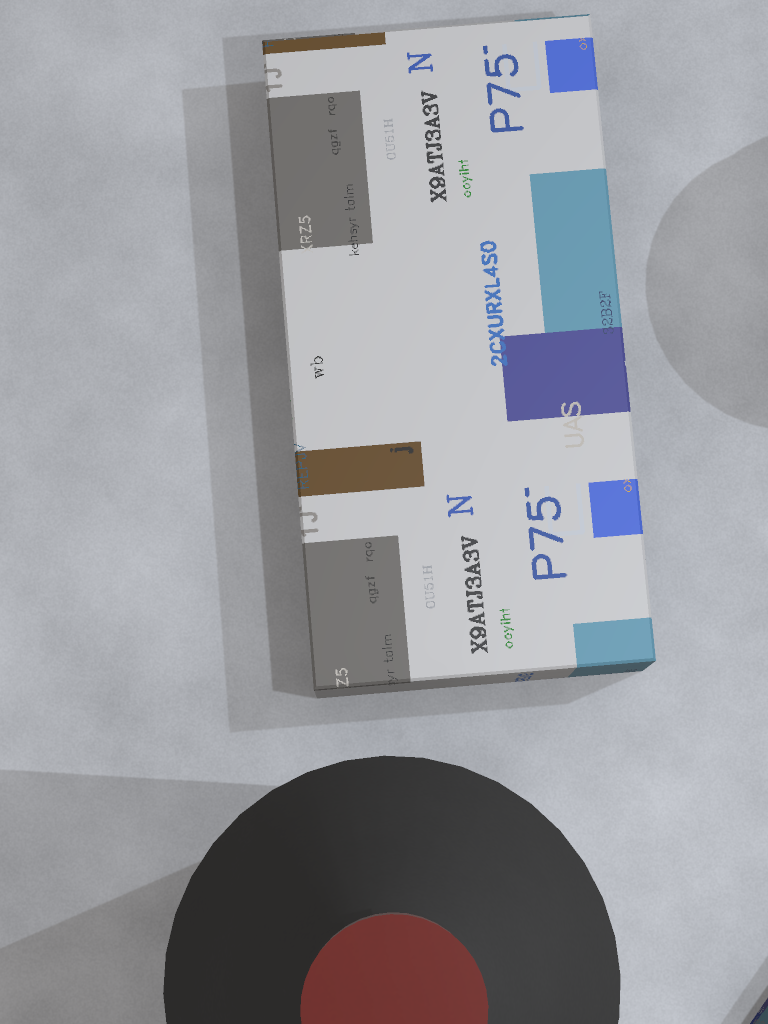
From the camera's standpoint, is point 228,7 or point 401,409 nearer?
point 401,409

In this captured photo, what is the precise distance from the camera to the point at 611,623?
662 mm

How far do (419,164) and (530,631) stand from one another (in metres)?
0.138

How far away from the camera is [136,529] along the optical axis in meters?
0.703

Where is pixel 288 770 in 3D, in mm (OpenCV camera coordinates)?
(-28, 76, 692)

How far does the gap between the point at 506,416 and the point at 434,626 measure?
6.3 centimetres

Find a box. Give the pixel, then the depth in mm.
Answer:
[456, 357], 673 mm

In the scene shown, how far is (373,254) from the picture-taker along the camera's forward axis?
0.678 metres

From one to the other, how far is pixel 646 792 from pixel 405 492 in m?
0.115

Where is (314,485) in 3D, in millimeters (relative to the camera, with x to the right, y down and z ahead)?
(-20, -7, 668)

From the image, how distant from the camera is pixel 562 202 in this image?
2.232 feet

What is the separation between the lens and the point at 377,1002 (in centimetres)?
37.7

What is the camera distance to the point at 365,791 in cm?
44.8

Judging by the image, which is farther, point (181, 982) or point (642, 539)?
point (642, 539)

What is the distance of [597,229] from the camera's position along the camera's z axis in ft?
2.228

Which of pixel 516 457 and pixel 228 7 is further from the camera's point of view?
pixel 228 7

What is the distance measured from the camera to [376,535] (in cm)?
66.6

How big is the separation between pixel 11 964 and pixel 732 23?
0.356 metres
